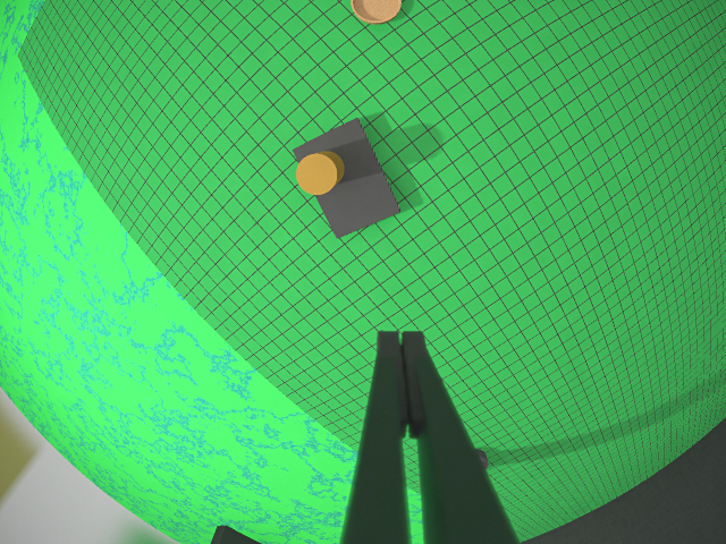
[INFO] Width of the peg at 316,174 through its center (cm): 3.8
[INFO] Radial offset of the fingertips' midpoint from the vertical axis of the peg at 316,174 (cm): 7.5
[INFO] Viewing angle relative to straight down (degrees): 24
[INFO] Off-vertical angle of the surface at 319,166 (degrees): 90
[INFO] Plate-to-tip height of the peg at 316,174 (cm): 4.8
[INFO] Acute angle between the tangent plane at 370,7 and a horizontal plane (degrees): 0
